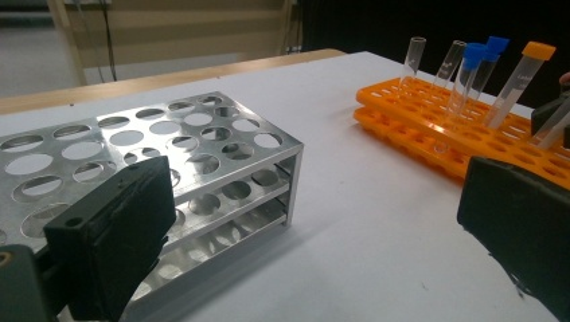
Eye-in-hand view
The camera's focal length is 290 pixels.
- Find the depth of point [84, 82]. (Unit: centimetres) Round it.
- 141 cm
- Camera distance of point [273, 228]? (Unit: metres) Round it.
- 0.22 m
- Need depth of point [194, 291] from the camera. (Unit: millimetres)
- 176 mm
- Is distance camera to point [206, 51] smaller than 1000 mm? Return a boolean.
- false
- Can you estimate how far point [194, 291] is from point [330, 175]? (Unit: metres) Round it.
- 0.16 m
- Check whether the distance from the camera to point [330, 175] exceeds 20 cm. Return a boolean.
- true
